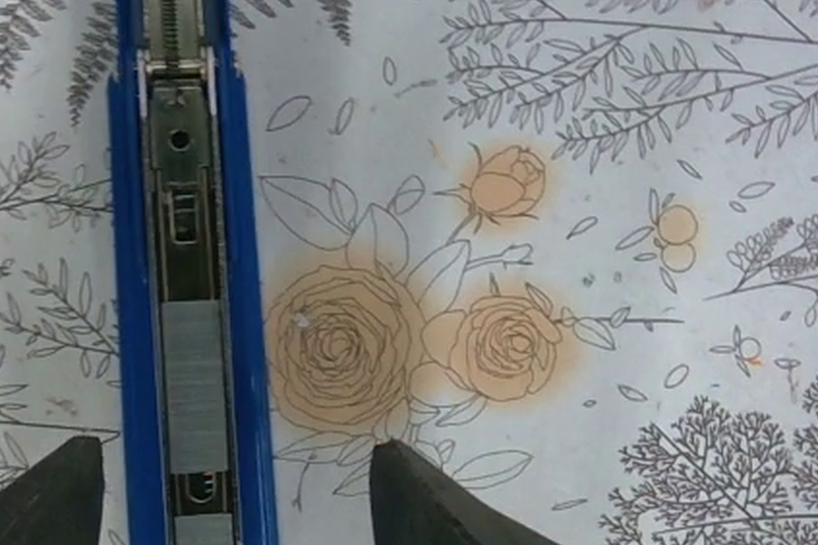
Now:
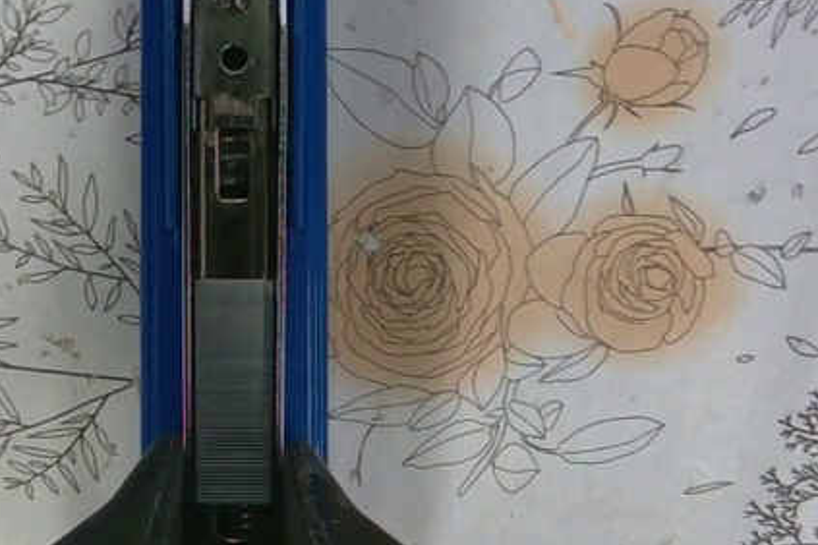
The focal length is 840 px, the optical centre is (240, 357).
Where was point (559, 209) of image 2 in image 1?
[444, 293]
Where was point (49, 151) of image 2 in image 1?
[53, 255]
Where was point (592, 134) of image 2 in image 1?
[465, 237]
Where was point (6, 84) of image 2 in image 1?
[20, 204]
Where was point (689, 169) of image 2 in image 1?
[537, 262]
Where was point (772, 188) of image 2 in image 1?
[599, 275]
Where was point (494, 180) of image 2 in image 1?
[393, 272]
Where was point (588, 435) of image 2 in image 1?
[475, 466]
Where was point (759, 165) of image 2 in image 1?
[588, 258]
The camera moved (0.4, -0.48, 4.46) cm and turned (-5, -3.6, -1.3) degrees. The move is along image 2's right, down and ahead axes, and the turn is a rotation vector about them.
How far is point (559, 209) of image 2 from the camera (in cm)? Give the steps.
In image 1: (444, 293)
Lens distortion: small
Without the rotation = (444, 293) rotated by (5, 3.6, 1.3) degrees = (506, 222)
Parallax in x = 506 - 559 = -53 px
Pixels from centre = 506 - 240 = 266 px
Depth = (focal length × move right - pixels from centre × move ahead) / parallax = (840 × 0.4 - 266 × 4.46) / (-53) = (336 - 1186.36) / (-53) = -850.36 / (-53) = 16.0 cm
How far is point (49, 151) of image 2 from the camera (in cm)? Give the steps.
In image 1: (53, 255)
Lens distortion: small
Without the rotation = (53, 255) rotated by (5, 3.6, 1.3) degrees = (109, 178)
Parallax in x = 109 - 49 = 60 px
Pixels from centre = 109 - 240 = -131 px
Depth = (focal length × move right - pixels from centre × move ahead) / parallax = (840 × 0.4 - (-131) × 4.46) / 60 = (336 - (-584.26)) / 60 = 920.26 / 60 = 15.3 cm
